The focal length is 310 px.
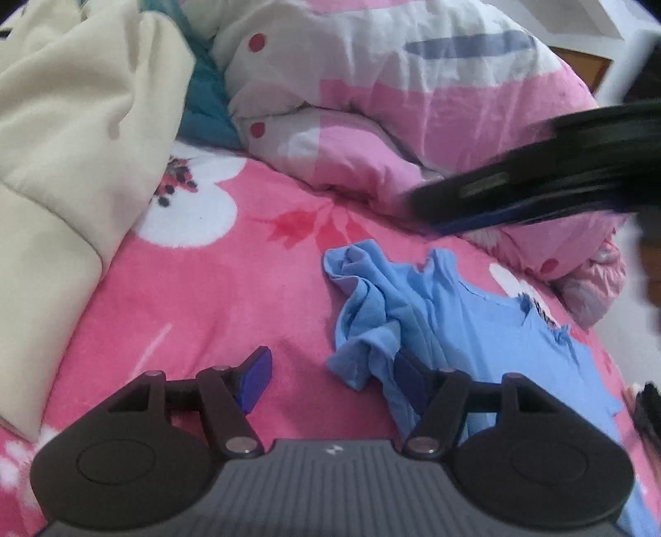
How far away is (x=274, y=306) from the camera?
18.2 cm

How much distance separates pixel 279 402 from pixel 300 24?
1.017 ft

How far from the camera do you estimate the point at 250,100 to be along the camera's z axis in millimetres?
279

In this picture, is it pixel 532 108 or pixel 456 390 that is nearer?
pixel 456 390

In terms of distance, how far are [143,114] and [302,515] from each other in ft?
0.74

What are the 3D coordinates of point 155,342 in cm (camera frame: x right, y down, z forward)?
(-8.4, 2.9, 12.3)

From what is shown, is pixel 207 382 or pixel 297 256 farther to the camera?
pixel 297 256

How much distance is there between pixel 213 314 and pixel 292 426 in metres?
0.07

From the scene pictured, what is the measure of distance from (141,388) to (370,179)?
0.30 metres

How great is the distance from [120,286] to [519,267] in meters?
0.62

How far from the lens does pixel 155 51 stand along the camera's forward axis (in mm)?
172

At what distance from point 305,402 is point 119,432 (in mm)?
100

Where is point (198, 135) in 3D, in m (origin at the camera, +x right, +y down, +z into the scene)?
(-0.153, -0.162, 0.287)

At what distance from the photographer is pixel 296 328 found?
7.00 inches

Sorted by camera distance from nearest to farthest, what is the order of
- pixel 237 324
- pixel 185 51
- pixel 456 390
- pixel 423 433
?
pixel 423 433 → pixel 456 390 → pixel 237 324 → pixel 185 51

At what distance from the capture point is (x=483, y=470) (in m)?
0.05

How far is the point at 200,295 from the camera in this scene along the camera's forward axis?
0.16m

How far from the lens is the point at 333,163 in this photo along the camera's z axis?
31.1 centimetres

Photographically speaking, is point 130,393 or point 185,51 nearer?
point 130,393

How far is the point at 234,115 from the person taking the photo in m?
0.29

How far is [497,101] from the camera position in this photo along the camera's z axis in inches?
13.02

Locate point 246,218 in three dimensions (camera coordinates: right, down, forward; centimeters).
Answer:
(-7.4, -5.1, 23.9)

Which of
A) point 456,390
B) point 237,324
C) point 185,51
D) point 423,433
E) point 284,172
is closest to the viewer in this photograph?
point 423,433
